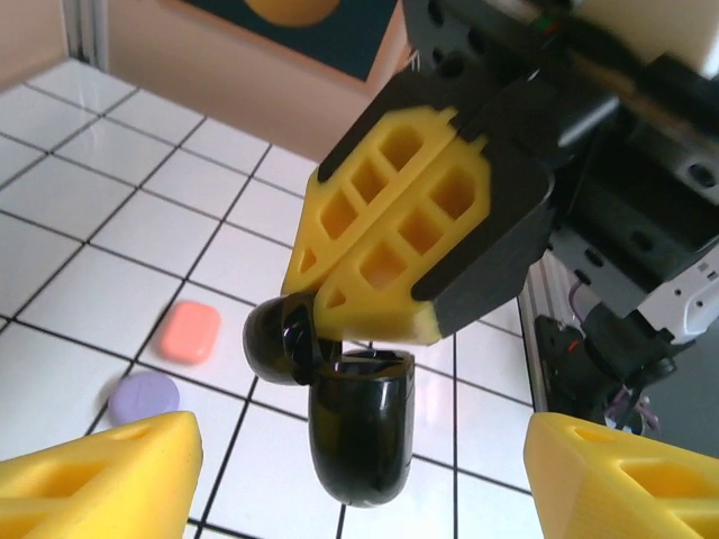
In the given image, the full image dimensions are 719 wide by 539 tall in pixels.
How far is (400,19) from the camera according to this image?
587mm

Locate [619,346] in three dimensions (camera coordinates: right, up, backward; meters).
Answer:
(0.262, -0.074, -0.441)

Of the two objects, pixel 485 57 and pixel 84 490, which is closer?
pixel 84 490

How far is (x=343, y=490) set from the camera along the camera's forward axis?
9.0cm

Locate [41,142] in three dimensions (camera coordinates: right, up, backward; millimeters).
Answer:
(-354, 145, -492)

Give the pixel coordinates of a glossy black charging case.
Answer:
[360, 431]

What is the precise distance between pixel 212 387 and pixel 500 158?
34.4 centimetres

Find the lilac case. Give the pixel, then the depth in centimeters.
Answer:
(144,395), 33.5 centimeters

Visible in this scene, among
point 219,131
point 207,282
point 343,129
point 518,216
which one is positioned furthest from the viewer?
point 343,129

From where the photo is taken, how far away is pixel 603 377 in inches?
18.88

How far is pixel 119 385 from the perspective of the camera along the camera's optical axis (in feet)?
1.10

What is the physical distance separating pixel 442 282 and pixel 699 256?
2.49 inches

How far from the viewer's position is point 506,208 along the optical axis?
3.71 inches

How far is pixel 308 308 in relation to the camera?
0.11 meters

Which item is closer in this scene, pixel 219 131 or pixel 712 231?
pixel 712 231

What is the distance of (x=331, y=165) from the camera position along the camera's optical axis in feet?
0.39

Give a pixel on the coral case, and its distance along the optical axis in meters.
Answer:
(188,330), 0.383 meters

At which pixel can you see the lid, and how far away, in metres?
[275,343], 0.094 metres

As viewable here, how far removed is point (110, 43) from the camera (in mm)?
663

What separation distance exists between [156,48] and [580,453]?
0.77 meters
